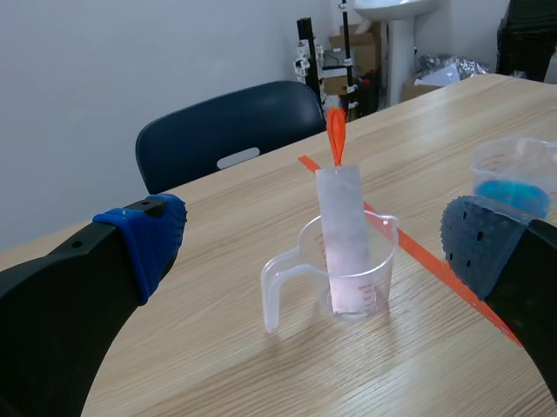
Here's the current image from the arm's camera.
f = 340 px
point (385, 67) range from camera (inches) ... 97.2
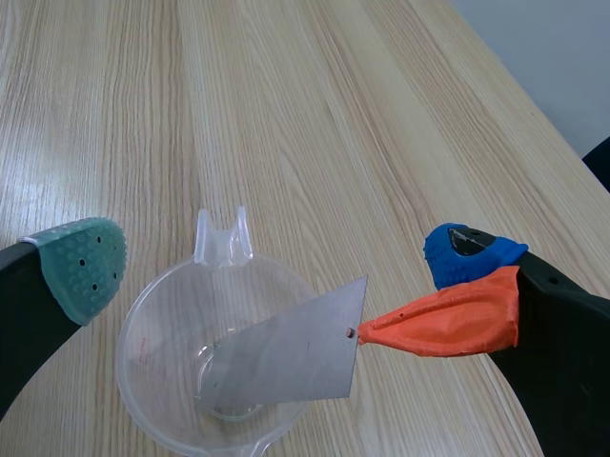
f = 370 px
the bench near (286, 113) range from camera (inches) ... 15.2
